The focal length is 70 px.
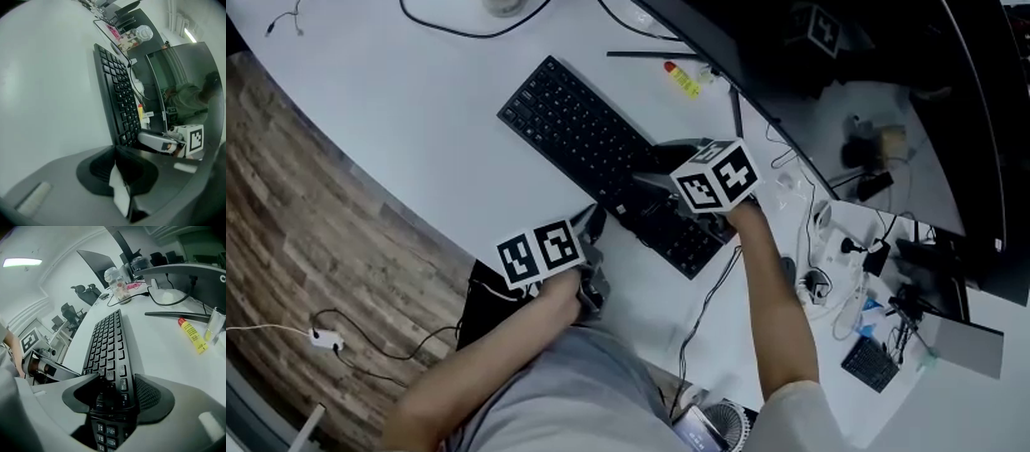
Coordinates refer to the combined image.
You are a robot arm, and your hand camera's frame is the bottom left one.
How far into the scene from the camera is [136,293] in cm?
34.9

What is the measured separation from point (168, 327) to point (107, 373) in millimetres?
159

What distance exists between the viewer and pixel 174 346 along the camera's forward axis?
0.091 metres

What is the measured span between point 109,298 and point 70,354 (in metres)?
0.579

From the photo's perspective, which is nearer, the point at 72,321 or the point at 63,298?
the point at 72,321

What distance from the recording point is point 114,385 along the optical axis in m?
0.097

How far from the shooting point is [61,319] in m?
2.594

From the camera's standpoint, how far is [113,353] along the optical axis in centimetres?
12.9

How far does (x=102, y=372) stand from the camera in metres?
0.119

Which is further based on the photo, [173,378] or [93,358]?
[93,358]

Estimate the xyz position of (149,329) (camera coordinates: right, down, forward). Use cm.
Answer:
(8.7, -2.3, 14.5)

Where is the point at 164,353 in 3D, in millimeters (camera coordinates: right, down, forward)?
(89, 25, 97)

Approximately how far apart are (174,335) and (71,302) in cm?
348.1

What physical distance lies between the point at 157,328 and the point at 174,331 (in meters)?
0.037

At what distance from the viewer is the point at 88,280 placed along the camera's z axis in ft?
6.702

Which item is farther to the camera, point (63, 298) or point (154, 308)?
point (63, 298)

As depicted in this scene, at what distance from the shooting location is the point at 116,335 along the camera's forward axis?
0.149 meters
